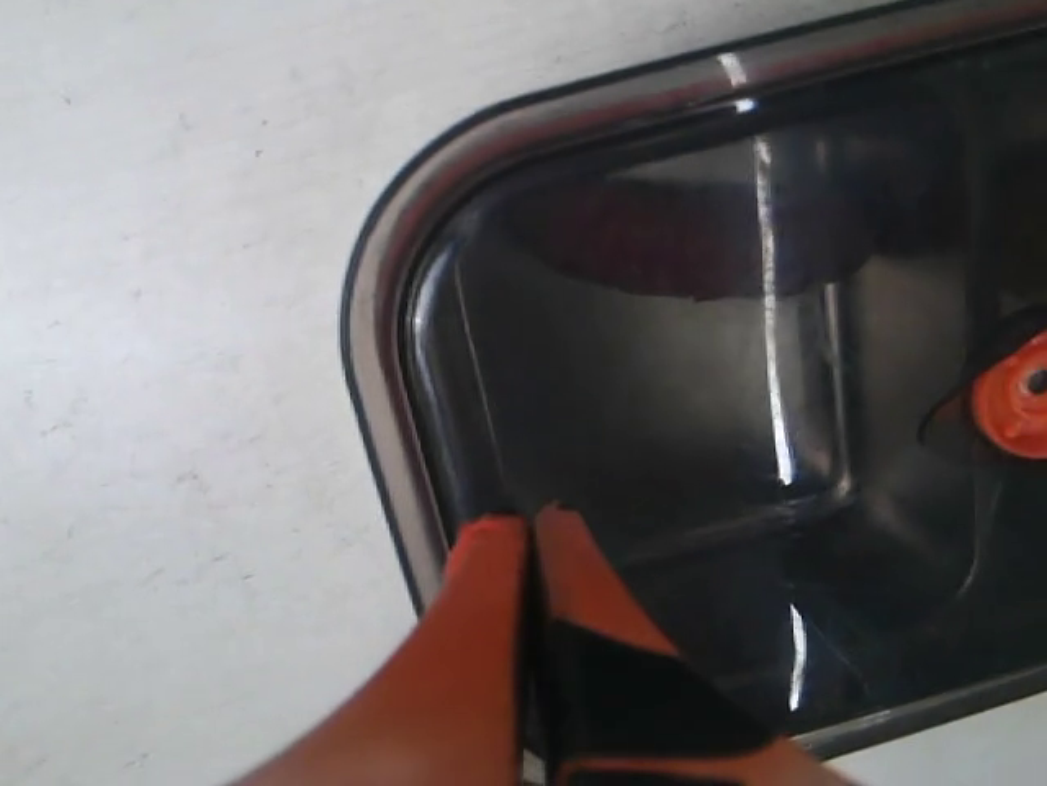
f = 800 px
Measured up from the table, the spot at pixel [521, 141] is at 6.2 cm.
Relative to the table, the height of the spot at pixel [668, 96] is 6.0 cm.
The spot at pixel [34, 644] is 0.0 cm above the table.
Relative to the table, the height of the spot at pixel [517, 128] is 6.0 cm.
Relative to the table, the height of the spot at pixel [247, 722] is 0.0 cm.
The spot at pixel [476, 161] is 5.9 cm above the table.
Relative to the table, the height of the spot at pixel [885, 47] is 5.6 cm.
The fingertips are 10.0 cm off the table.
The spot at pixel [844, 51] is 5.7 cm above the table.
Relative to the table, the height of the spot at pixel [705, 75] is 5.9 cm.
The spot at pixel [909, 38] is 5.6 cm above the table.
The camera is 20.3 cm above the table.
